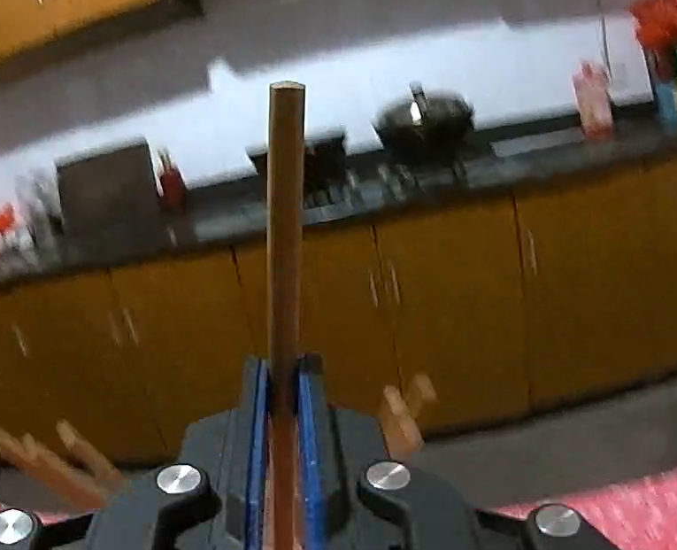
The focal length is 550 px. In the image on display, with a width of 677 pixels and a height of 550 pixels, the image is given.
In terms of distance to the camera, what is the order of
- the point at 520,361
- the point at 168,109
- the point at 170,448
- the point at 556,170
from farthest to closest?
the point at 168,109
the point at 170,448
the point at 520,361
the point at 556,170

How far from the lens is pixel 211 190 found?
6.460 ft

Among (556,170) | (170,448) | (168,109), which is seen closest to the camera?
(556,170)

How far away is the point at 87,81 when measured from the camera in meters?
1.90

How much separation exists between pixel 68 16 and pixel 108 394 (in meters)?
1.24

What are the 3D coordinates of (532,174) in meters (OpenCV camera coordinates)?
(0.517, -0.258, 1.367)

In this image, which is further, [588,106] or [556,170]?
[588,106]

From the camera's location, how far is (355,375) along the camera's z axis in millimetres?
1539

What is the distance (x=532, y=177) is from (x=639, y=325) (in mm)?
580

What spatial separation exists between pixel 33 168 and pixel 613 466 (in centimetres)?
235.3

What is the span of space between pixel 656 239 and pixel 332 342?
98.6 cm

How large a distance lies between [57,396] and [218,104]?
1186 mm

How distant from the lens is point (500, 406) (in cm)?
155.8

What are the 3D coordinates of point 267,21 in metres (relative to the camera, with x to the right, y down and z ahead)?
(-0.244, -0.913, 1.814)

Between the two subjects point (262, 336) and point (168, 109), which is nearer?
point (262, 336)

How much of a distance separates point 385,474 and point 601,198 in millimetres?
1490

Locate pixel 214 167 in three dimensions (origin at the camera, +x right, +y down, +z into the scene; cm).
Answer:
(-45.7, -39.6, 196.2)

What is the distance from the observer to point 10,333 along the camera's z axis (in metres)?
1.57

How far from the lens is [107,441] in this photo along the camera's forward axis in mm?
1663

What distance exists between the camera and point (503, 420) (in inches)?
62.15

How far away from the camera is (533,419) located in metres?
1.61

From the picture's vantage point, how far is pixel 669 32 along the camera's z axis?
1.55 m

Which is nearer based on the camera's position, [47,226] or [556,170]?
[556,170]
